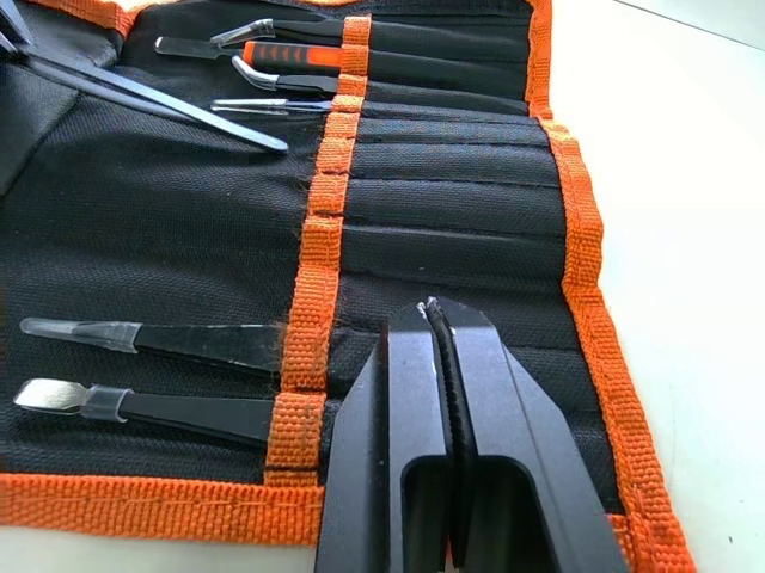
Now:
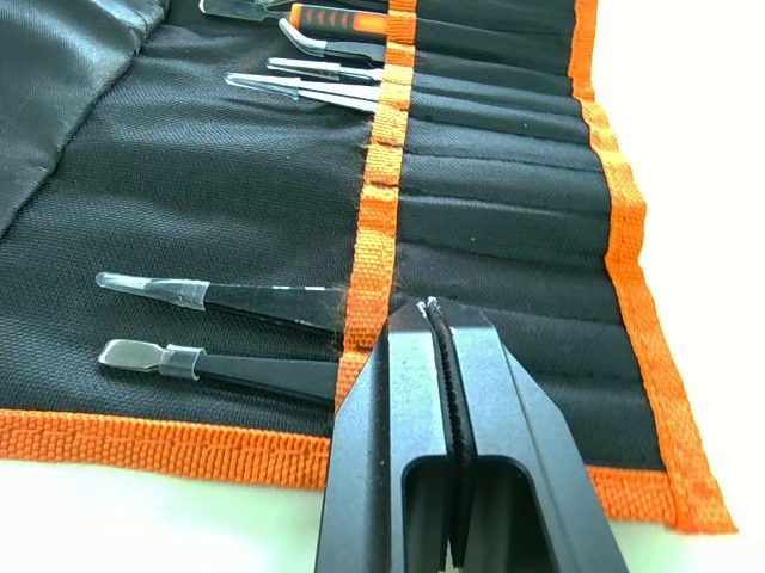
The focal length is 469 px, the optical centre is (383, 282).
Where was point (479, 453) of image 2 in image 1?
on the gripper
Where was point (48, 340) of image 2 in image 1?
out of view
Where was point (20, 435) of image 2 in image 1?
out of view
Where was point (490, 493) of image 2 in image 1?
on the gripper
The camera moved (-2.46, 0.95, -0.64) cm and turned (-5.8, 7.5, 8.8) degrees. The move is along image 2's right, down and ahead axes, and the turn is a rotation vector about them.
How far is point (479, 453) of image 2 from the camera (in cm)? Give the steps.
Match in image 1: it moves with the camera, so can't triangulate
Depth ≈ 5.8 cm
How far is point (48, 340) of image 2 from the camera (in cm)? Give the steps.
Match in image 1: out of view, so can't triangulate
Depth ≈ 9.4 cm
